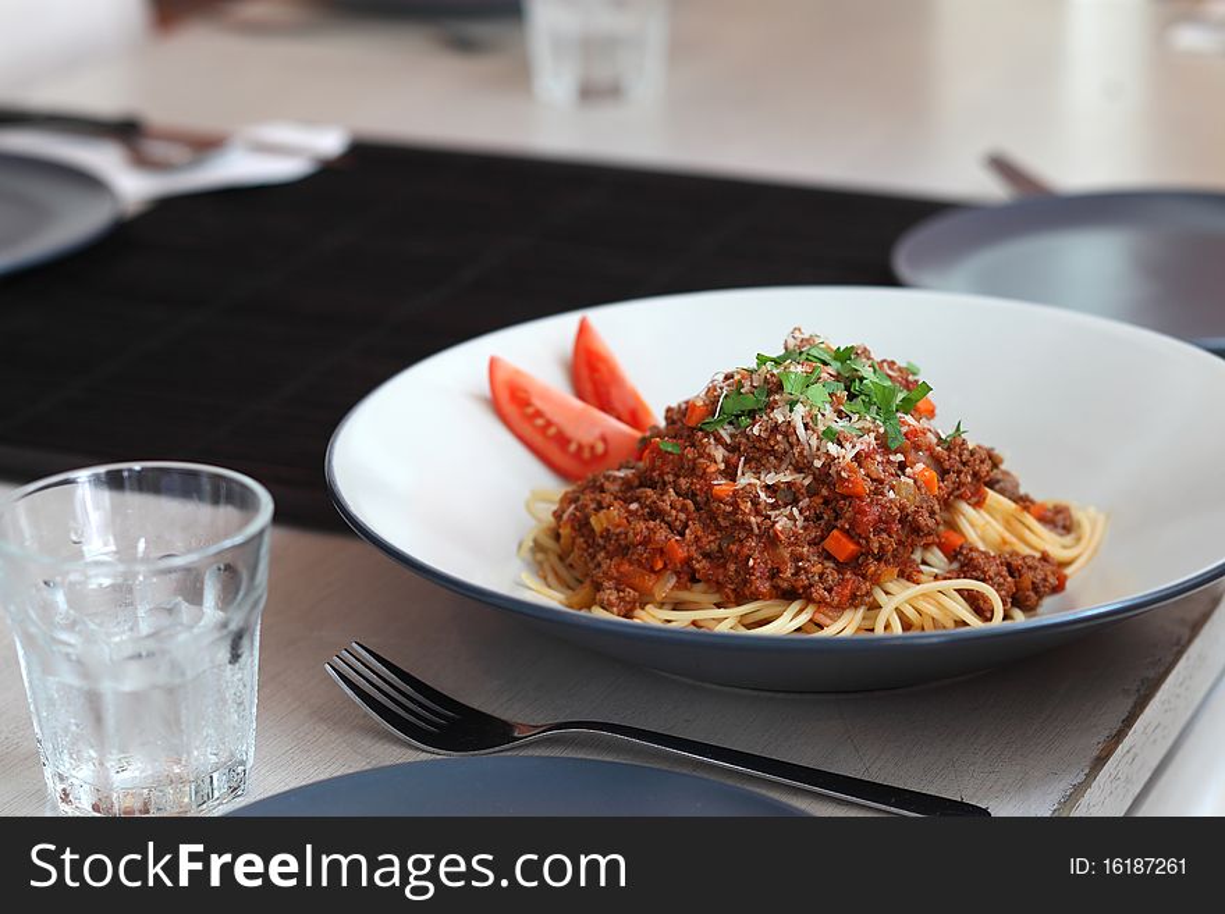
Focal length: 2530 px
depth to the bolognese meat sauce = 71.9 centimetres
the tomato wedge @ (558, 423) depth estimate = 80.2 centimetres
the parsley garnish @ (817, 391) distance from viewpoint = 72.0 centimetres
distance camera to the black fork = 67.8 centimetres
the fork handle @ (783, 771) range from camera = 65.3 centimetres
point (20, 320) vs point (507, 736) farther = point (20, 320)
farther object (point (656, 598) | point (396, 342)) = point (396, 342)
